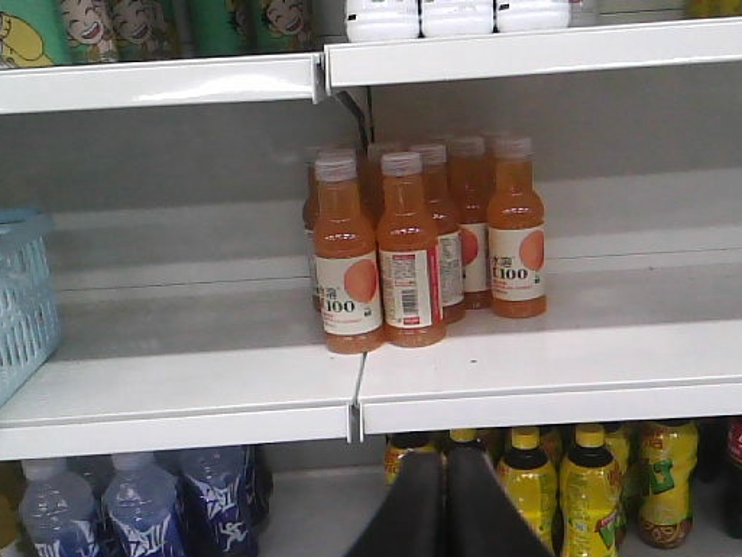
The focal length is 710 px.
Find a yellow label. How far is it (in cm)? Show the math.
Location: (592, 491)
Opposite edges: (564, 515), (617, 517)
Apparent size = sqrt((617 - 564)^2 + (517 - 515)^2) = 53 px
True size: about 5.5 cm
Distance from the camera = focal length * true size / apparent size = 710 * 5.5 / 53 = 73.7 cm
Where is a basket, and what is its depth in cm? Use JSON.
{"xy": [19, 326], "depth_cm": 70.4}
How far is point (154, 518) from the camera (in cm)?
77.0
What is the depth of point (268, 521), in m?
0.978
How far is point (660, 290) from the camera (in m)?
0.873
